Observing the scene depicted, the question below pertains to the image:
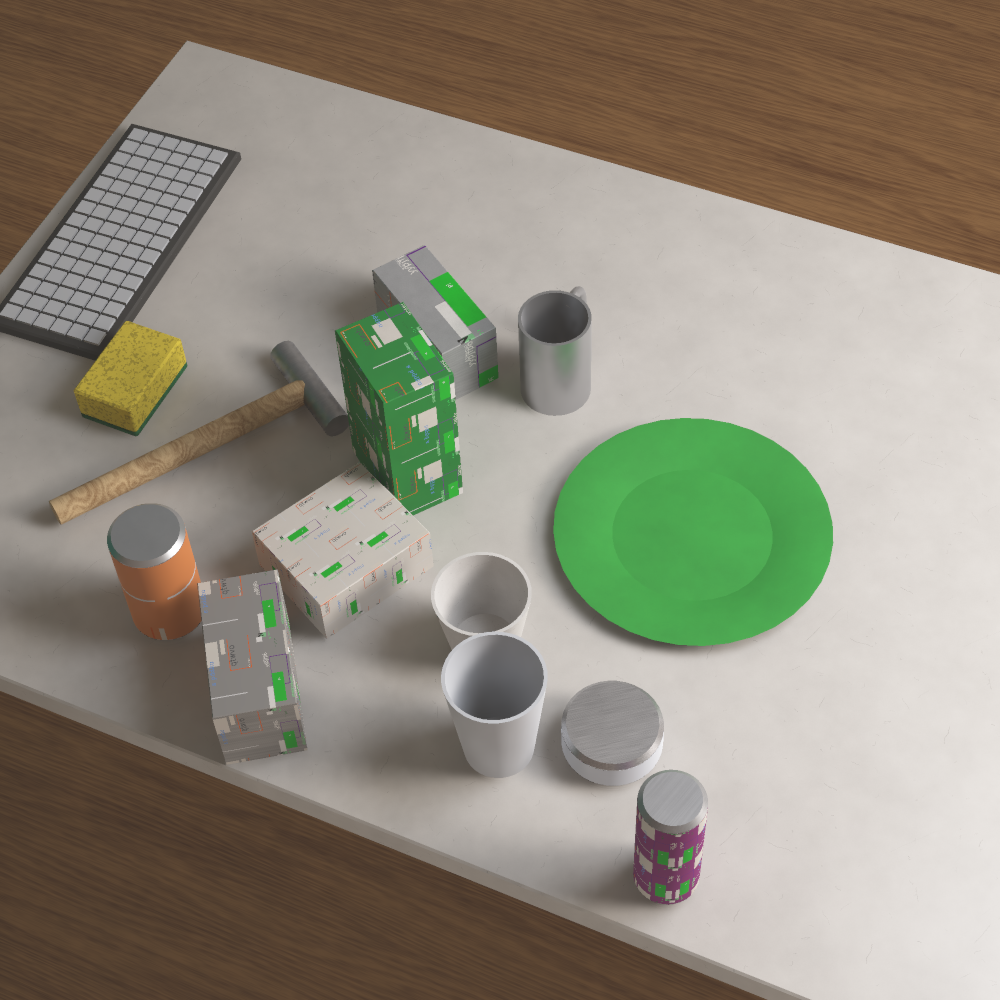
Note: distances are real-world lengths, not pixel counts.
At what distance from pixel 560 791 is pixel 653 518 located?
287mm

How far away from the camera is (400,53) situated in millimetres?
3399

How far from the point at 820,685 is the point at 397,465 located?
16.25 inches

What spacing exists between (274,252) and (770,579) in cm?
62.7

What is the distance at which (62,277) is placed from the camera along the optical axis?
193.3 cm

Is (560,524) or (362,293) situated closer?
(560,524)

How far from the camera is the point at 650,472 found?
1.780m

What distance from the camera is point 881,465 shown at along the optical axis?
5.850 feet

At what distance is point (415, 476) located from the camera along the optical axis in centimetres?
172.3

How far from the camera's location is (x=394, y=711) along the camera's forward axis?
1.646 m

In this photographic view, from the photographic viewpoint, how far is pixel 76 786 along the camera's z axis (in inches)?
100.94

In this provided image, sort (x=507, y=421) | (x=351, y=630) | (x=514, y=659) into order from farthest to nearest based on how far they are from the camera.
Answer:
1. (x=507, y=421)
2. (x=351, y=630)
3. (x=514, y=659)

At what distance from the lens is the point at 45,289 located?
6.313 ft

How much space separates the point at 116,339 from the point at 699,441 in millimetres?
565

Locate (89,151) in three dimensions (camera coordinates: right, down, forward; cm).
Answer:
(-69.7, -59.2, 327.8)

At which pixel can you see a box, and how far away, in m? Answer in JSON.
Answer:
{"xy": [251, 667], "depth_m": 1.583}

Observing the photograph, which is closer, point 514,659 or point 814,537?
point 514,659

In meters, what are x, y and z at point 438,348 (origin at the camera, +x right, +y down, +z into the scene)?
(-0.057, -0.140, 1.786)
